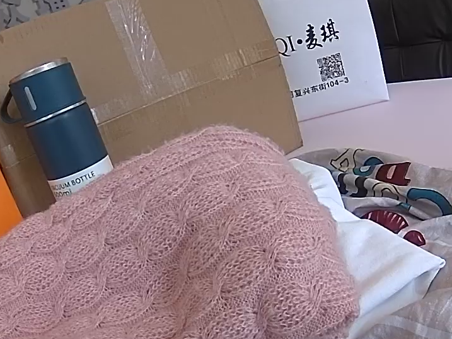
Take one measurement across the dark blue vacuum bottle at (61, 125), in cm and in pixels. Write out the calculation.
Physical size ≈ 6.6 cm
Edge pixels: (30, 140), (92, 112)
Size in pixels = sqrt((92 - 30)^2 + (140 - 112)^2) = 68 px
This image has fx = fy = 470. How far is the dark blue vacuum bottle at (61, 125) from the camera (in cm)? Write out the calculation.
Depth = focal length * physical size / size in pixels = 470 * 6.6 / 68 = 45.6 cm
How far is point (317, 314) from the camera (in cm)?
20.1
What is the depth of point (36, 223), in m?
0.277
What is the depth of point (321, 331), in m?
0.202
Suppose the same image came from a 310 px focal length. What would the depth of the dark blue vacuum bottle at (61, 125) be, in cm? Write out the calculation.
Depth = focal length * physical size / size in pixels = 310 * 6.6 / 68 = 30.1 cm
